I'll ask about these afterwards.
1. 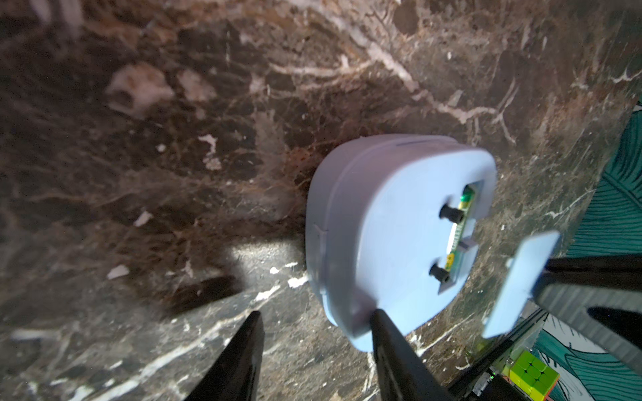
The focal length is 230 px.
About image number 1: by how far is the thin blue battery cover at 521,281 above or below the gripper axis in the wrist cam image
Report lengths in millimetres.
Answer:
14 millimeters up
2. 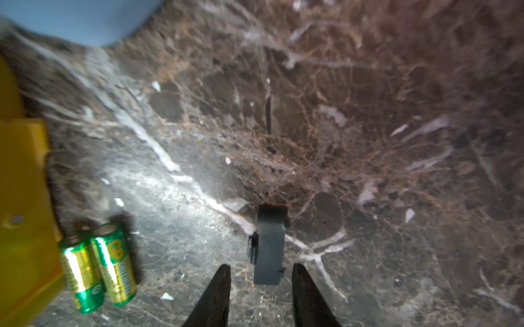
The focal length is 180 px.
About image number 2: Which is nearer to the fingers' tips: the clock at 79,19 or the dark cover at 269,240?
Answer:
the dark cover
